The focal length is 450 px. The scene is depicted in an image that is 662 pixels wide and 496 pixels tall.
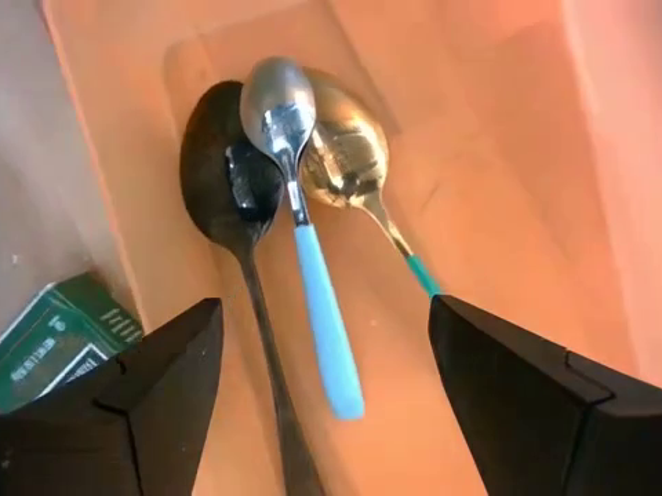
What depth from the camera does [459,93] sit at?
0.630 feet

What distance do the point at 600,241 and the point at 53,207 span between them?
0.240 meters

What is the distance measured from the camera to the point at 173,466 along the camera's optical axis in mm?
71

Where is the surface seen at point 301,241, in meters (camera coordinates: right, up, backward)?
(-0.012, 0.002, -0.178)

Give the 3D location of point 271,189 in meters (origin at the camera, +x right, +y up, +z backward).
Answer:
(-0.024, 0.023, -0.175)

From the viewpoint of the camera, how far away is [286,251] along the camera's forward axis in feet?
0.645

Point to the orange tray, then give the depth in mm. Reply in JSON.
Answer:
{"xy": [504, 124], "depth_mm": 193}

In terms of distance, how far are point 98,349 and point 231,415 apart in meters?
0.068

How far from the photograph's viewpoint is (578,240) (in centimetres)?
19.8

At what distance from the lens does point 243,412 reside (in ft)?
0.672

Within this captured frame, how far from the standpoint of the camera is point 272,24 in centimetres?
18.6

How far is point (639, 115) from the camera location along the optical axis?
0.192 meters

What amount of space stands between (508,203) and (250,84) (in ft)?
0.389

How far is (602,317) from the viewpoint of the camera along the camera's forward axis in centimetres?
20.2

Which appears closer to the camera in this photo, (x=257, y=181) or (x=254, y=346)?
(x=257, y=181)

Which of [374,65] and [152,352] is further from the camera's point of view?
[374,65]

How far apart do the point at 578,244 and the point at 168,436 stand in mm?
186

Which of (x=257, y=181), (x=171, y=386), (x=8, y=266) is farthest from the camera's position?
(x=8, y=266)
